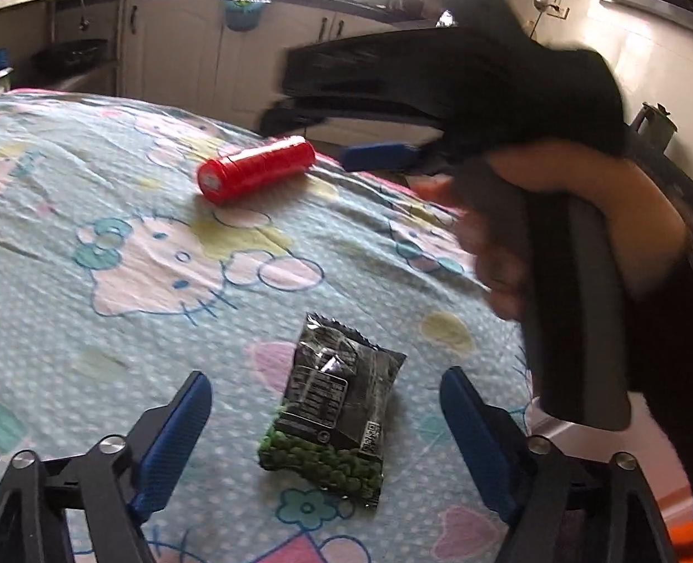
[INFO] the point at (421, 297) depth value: 0.211 m.
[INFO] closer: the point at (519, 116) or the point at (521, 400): The point at (519, 116).
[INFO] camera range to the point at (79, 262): 0.148 m.
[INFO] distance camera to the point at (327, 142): 1.452 m.
